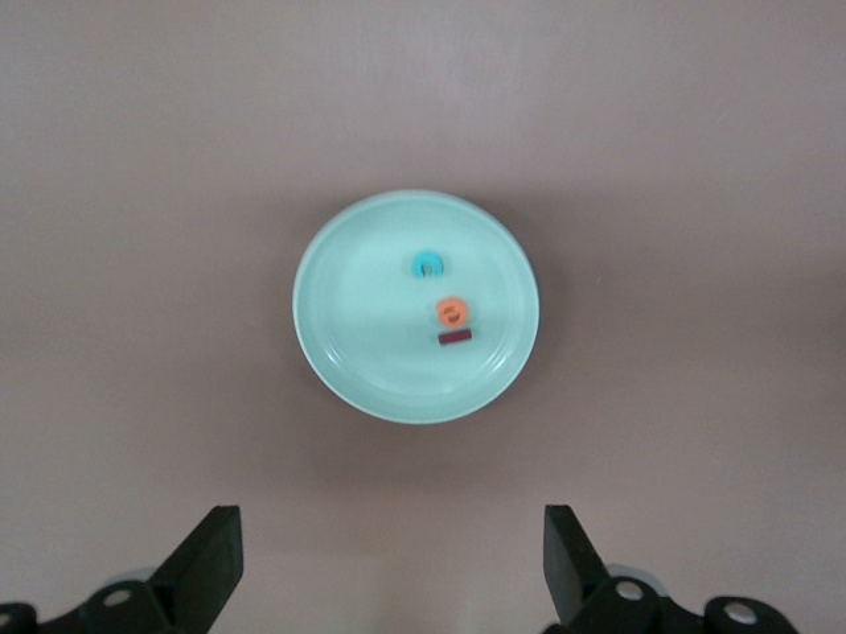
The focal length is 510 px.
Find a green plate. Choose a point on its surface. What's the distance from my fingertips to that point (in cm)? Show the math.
Where the fingertips would meet: pixel (395, 516), depth ≈ 16.4 cm
Green plate: pixel (401, 251), depth ≈ 41.4 cm
Ahead = object depth − fingertip depth = 41.4 − 16.4 = 25.0 cm
Right of the fingertips ≈ -1.1 cm
Down from the fingertips ≈ -12.0 cm
Straight-line distance = √(ahead² + right² + down²) = √(25.0² + (-1.1)² + (-12.0)²) = 27.8 cm
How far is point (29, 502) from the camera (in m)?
0.527
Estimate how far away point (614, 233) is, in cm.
41.0
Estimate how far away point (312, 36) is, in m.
0.365
